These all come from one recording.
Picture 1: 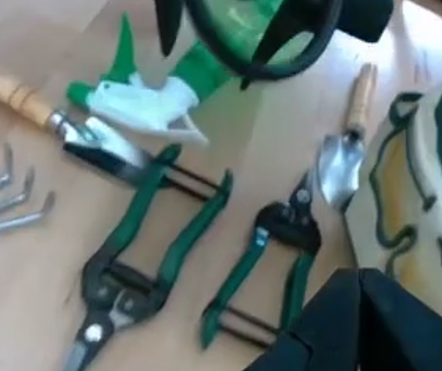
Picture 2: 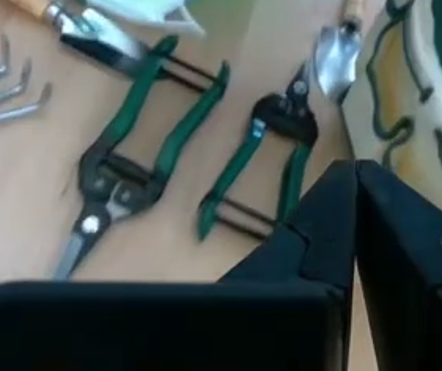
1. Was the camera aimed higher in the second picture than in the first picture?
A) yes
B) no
B)
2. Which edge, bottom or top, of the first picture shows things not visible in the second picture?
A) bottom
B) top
B)
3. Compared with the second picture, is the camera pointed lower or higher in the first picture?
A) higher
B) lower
A)
